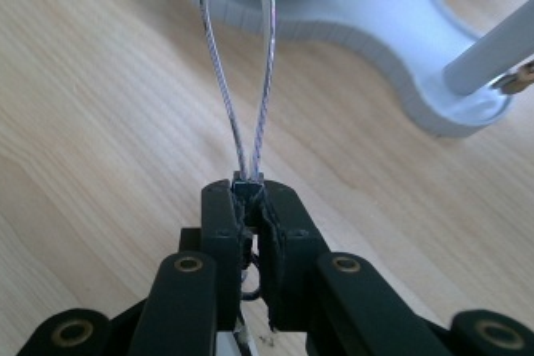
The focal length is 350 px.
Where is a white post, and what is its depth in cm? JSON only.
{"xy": [525, 32], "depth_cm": 14.4}
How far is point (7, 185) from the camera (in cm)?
17.0
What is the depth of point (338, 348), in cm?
6.6
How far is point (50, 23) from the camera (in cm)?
19.1
